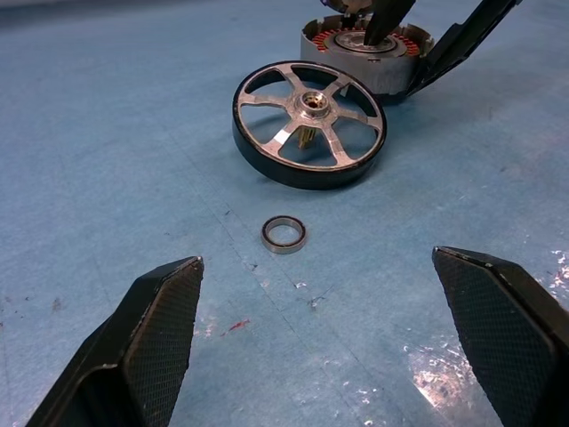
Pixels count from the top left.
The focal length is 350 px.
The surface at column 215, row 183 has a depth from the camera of 17.8 cm.
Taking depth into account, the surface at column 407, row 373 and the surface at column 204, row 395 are 6.8 cm apart.
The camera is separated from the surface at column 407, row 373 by 11.8 cm.
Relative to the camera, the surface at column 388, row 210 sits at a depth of 17.2 cm.
